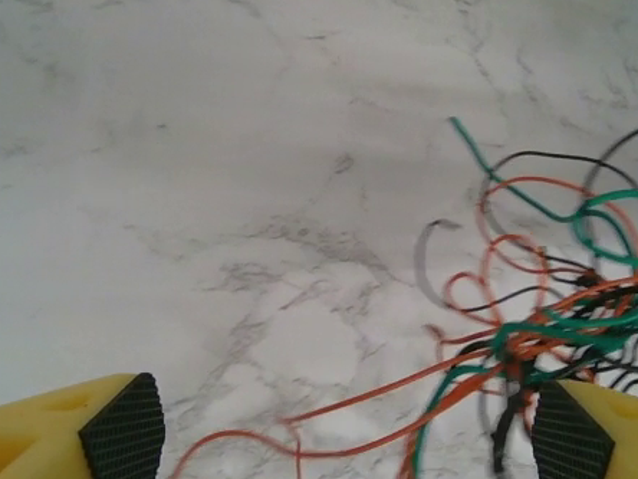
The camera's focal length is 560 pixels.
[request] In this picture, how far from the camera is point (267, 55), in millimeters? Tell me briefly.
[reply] In camera coordinates, point (267, 55) has a depth of 294 mm.
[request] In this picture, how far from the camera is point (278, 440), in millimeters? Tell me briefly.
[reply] In camera coordinates, point (278, 440) has a depth of 279 mm.
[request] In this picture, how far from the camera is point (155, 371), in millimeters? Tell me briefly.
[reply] In camera coordinates, point (155, 371) has a depth of 261 mm.
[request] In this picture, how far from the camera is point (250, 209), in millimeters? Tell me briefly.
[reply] In camera coordinates, point (250, 209) has a depth of 284 mm.
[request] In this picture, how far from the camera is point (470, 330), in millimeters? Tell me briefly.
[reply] In camera coordinates, point (470, 330) has a depth of 326 mm.
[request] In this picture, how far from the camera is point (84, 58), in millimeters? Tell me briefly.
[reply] In camera coordinates, point (84, 58) has a depth of 261 mm.
